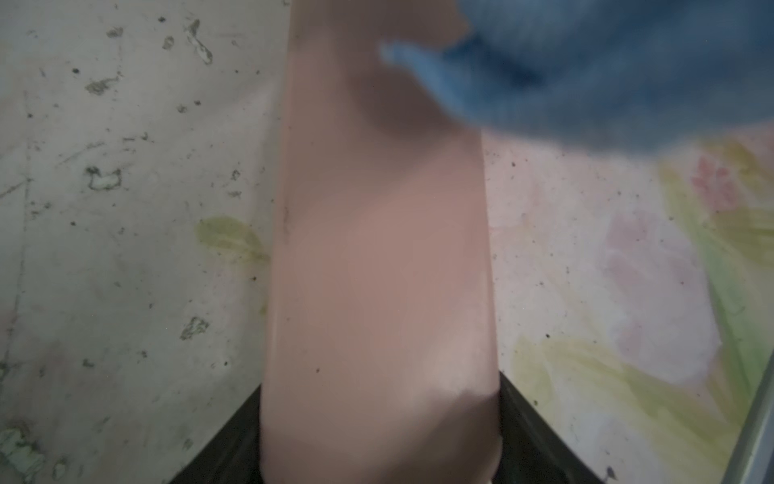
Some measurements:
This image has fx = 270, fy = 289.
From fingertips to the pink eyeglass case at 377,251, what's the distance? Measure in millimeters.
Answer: approximately 48 millimeters
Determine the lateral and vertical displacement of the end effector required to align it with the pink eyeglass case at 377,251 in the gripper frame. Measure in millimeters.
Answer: 1 millimeter left / 48 millimeters up
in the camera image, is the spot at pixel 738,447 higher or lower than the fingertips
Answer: lower
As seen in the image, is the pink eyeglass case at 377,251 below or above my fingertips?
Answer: above
